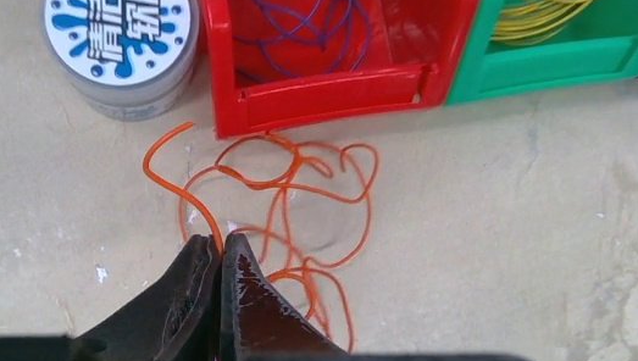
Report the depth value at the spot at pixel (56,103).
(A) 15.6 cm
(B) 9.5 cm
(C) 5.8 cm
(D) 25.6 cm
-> D
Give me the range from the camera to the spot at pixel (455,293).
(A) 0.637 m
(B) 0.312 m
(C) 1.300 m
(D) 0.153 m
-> B
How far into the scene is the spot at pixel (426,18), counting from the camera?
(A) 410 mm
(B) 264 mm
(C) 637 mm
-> B
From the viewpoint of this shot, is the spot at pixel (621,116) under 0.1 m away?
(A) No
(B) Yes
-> A
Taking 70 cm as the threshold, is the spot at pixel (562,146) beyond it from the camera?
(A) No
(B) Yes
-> A
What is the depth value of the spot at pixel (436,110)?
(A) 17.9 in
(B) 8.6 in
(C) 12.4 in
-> C
